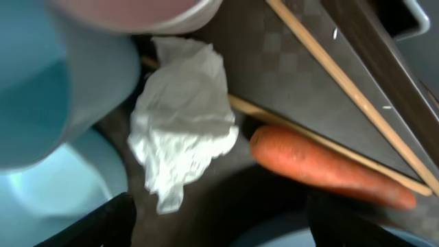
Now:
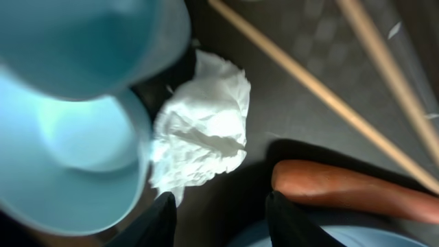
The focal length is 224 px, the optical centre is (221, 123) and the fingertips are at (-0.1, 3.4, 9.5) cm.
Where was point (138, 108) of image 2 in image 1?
[104, 148]
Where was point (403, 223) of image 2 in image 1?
[387, 211]
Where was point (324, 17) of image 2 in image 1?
[268, 32]
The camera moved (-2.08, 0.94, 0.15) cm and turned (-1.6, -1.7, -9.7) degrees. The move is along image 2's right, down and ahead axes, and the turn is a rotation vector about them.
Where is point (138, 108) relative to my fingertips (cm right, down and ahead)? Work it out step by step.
Match in image 1: (104, 148)
Lens distortion: small
Corrected for the turn = (104, 148) rotated by (1.6, 1.7, 9.7) degrees = (111, 122)
Shift in x = 111 - 138 = -27 px
Pixels from centre = 111 - 221 = -110 px
Depth = (focal length * move right - pixels from centre * move ahead) / shift = (224 * (-2.08) - (-110) * 0.15) / (-27) = (-465.92 - (-16.5)) / (-27) = -449.42 / (-27) = 16.6 cm
Right of the camera = (x - centre x) * depth / focal length = (138 - 221) * 16.6 / 224 = -6.2 cm
Down from the camera = (y - centre y) * depth / focal length = (108 - 123) * 16.6 / 224 = -1.1 cm
Offset = (right, down, depth) - fingertips = (-6.2, -1.1, 16.6) - (-0.1, 3.4, 9.5) = (-6.1, -4.5, 7.1) cm
Between the fingers? no
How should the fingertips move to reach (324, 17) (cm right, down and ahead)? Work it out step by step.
Match in image 1: (268, 32)
Lens distortion: small
Corrected for the turn = (268, 32) rotated by (1.6, 1.7, 9.7) degrees = (291, 34)
Shift in x = 291 - 324 = -33 px
Pixels from centre = 291 - 221 = 70 px
Depth = (focal length * move right - pixels from centre * move ahead) / shift = (224 * (-2.08) - 70 * 0.15) / (-33) = (-465.92 - 10.5) / (-33) = -476.42 / (-33) = 14.4 cm
Right of the camera = (x - centre x) * depth / focal length = (324 - 221) * 14.4 / 224 = 6.6 cm
Down from the camera = (y - centre y) * depth / focal length = (17 - 123) * 14.4 / 224 = -6.8 cm
Offset = (right, down, depth) - fingertips = (6.6, -6.8, 14.4) - (-0.1, 3.4, 9.5) = (6.7, -10.2, 4.9) cm
Between the fingers? no
